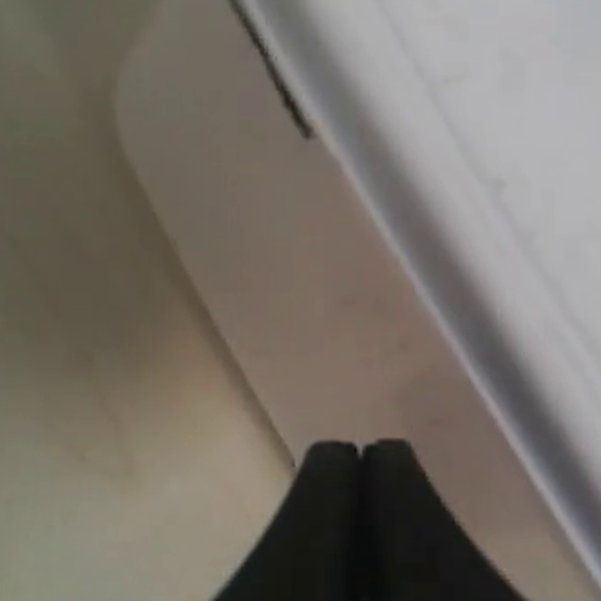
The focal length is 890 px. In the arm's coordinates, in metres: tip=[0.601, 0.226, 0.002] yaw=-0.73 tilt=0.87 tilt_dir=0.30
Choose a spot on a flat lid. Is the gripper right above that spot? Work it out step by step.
Flat lid: pixel (589, 131)
Spot straight below the gripper: (258, 522)
Error right in the image ≈ 0.019 m
Error up in the image ≈ 0.051 m
Image right, in the arm's axes = (cos(yaw), sin(yaw)) = (cos(-0.73), sin(-0.73)) = (0.745, -0.667)
Image up, in the arm's axes = (-sin(yaw), cos(yaw)) = (0.667, 0.745)
Move = error right × image right + error up × image up = 0.019 × (0.745, -0.667) + 0.051 × (0.667, 0.745) = (0.048, 0.025) m
New position = tip + move = (0.601, 0.226) + (0.048, 0.025) = (0.649, 0.251) m
Length of the move = √(0.048² + 0.025²) = 0.054 m
Lined up (within 0.02 m)? 0.054 ≥ 0.02, so no
